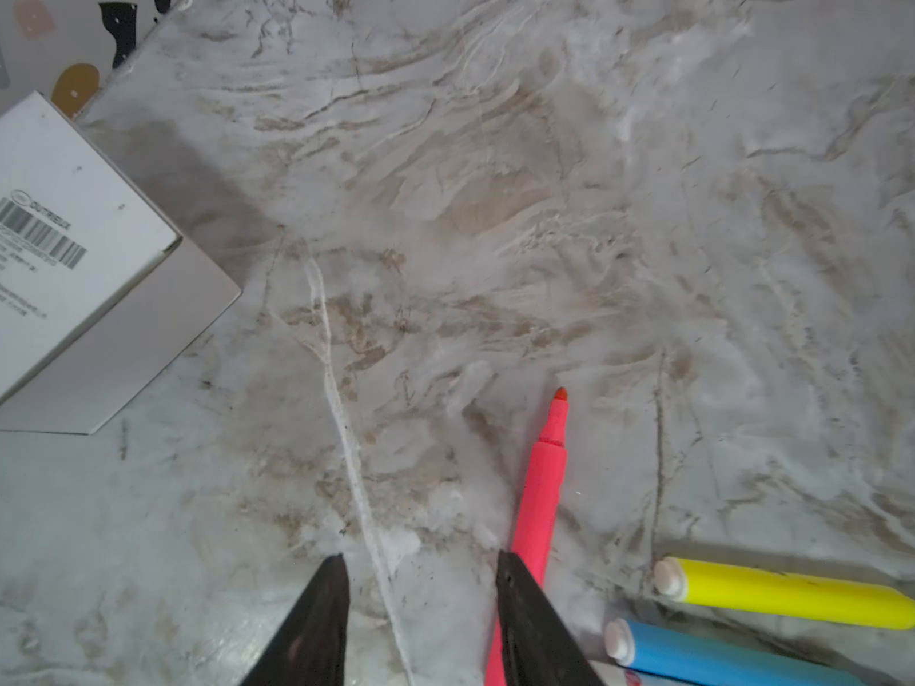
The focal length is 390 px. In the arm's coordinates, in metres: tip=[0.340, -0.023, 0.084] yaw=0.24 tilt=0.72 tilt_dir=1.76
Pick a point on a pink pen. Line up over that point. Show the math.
Pink pen: at (533, 530)
Going straight down, the gripper lands at: (420, 525)
Gap right in the image ≈ 0.046 m
Gap up in the image ≈ -0.001 m
Image right, in the arm's axes = (cos(yaw), sin(yaw)) = (cos(0.24), sin(0.24)) = (0.971, 0.238)
Image up, in the arm's axes = (-sin(yaw), cos(yaw)) = (-0.238, 0.971)
Move = gap right × image right + gap up × image up = 0.046 × (0.971, 0.238) + (-0.001) × (-0.238, 0.971) = (0.045, 0.010) m
Target = tip + move = (0.340, -0.023) + (0.045, 0.010) = (0.385, -0.013) m
Distance to move = √(0.045² + 0.010²) = 0.046 m
Lined up before moving (within 0.02 m)? 0.046 ≥ 0.02, so no
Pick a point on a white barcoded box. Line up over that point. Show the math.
White barcoded box: at (50, 289)
Going straight down, the gripper lands at: (420, 525)
Gap right in the image ≈ -0.134 m
Gap up in the image ≈ 0.081 m
Image right, in the arm's axes = (cos(yaw), sin(yaw)) = (cos(0.24), sin(0.24)) = (0.971, 0.238)
Image up, in the arm's axes = (-sin(yaw), cos(yaw)) = (-0.238, 0.971)
Move = gap right × image right + gap up × image up = -0.134 × (0.971, 0.238) + 0.081 × (-0.238, 0.971) = (-0.149, 0.047) m
Target = tip + move = (0.340, -0.023) + (-0.149, 0.047) = (0.191, 0.024) m
Distance to move = √((-0.149)² + 0.047²) = 0.156 m
Lined up before moving (within 0.02 m)? 0.156 ≥ 0.02, so no
